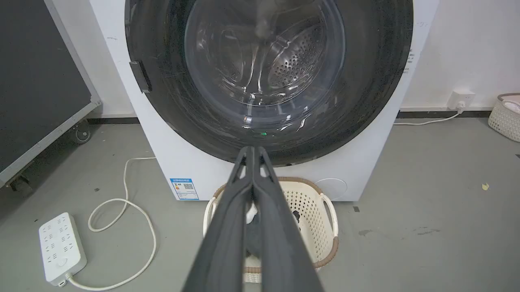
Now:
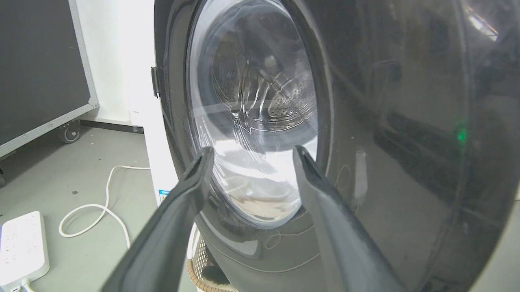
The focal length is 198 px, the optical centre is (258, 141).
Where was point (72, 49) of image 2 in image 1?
[60, 50]
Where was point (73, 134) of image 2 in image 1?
[84, 134]
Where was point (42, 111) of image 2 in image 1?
[48, 118]
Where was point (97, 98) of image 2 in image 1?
[98, 95]
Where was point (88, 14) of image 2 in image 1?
[67, 10]
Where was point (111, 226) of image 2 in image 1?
[134, 217]
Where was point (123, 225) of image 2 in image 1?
[145, 214]
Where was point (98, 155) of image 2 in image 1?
[111, 151]
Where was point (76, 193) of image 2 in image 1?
[97, 190]
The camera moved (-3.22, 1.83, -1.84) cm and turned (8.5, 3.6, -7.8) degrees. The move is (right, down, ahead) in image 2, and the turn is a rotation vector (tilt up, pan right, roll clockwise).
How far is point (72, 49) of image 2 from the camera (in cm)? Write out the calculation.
Same point in image 1: (60, 50)
Lens distortion: too large to triangulate
Depth ≈ 86.0 cm
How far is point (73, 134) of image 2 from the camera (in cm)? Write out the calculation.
Same point in image 1: (84, 134)
Lens distortion: too large to triangulate
Depth ≈ 99.8 cm
